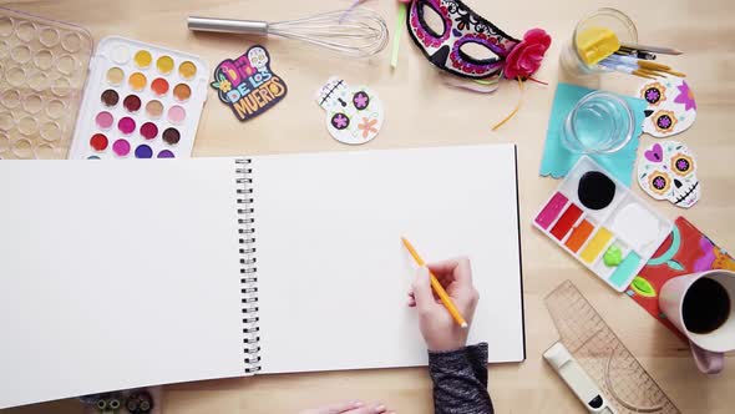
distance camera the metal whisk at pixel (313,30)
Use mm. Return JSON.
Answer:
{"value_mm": 1029}
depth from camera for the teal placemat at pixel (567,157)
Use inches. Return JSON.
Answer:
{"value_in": 40.4}
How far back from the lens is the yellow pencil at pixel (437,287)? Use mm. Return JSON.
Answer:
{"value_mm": 972}
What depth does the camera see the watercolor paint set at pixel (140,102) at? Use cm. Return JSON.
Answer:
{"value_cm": 101.8}
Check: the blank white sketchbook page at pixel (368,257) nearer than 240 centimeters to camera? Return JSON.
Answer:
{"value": true}
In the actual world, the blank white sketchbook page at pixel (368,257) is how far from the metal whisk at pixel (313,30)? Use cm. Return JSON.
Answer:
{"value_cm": 31.3}
